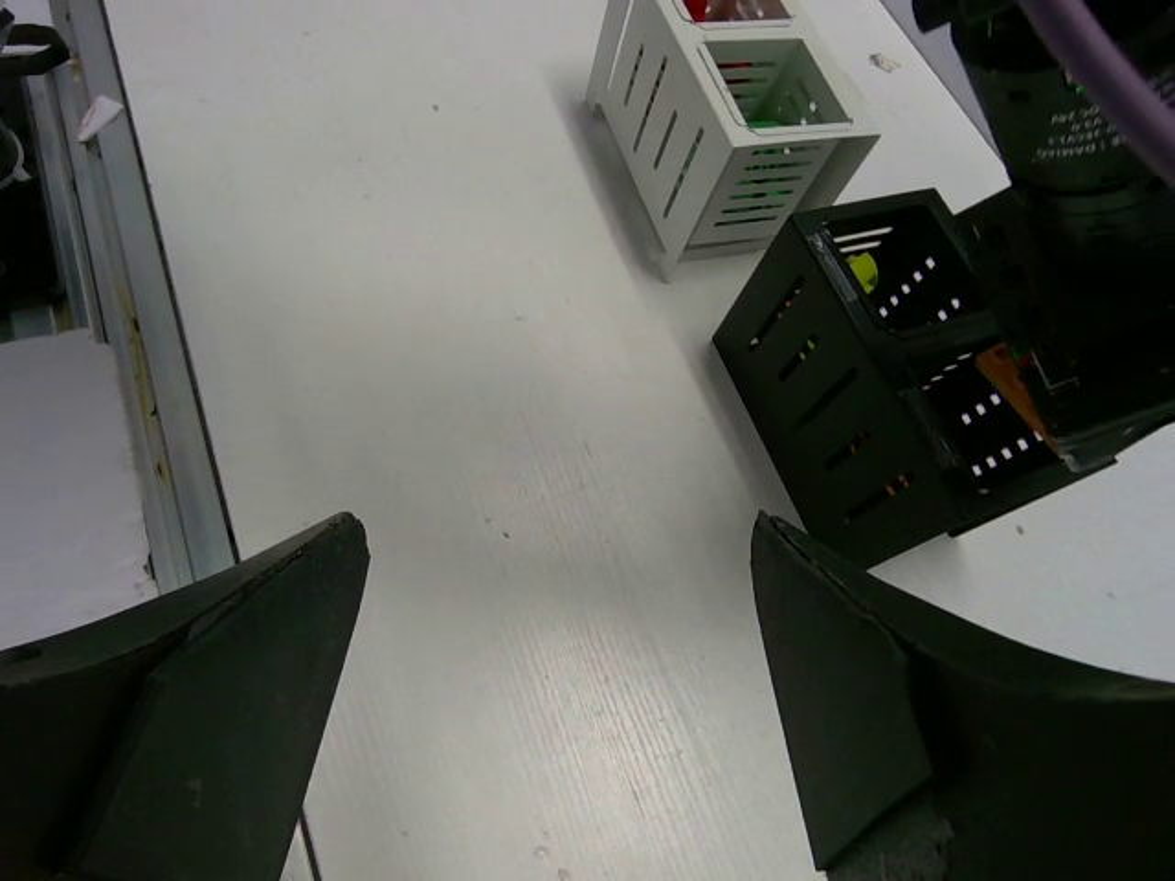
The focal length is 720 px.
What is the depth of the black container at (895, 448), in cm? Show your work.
Actual span ≈ 18.8 cm
Edge pixels: (802, 213), (955, 532)
Span in the image = √((955 − 802)² + (532 − 213)²) = 354 px
Depth = focal length × actual span / span in the image = 720 × 18.8 / 354 = 38.2 cm
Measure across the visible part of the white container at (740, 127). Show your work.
Actual span ≈ 15.4 cm
Edge pixels: (622, 152), (831, 60)
Span in the image = √((831 − 622)² + (152 − 60)²) = 228 px
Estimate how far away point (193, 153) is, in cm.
49.1
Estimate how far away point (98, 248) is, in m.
0.454
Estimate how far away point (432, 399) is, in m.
0.451
